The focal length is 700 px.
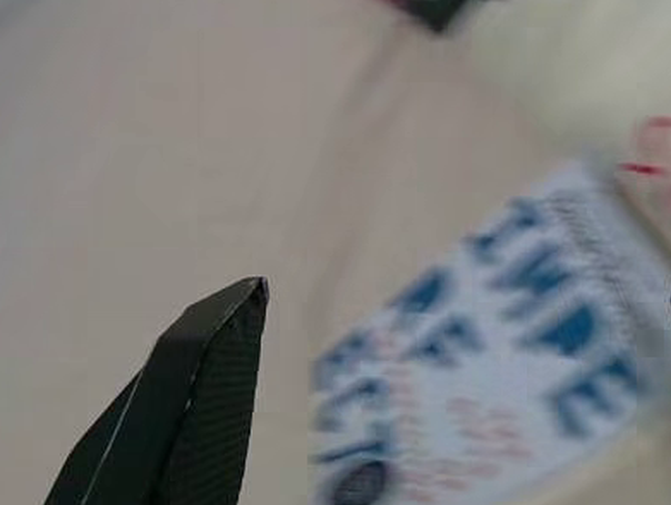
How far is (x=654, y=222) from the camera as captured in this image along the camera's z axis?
9.75 inches

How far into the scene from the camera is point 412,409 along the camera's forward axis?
0.938ft

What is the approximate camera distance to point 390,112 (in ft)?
1.551

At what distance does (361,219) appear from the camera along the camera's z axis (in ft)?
1.479

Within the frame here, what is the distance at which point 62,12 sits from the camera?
0.975 m

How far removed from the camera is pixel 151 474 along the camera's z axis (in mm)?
72

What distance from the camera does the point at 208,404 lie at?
8.5 cm

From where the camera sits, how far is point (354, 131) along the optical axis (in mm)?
493

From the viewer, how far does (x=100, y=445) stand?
76 mm
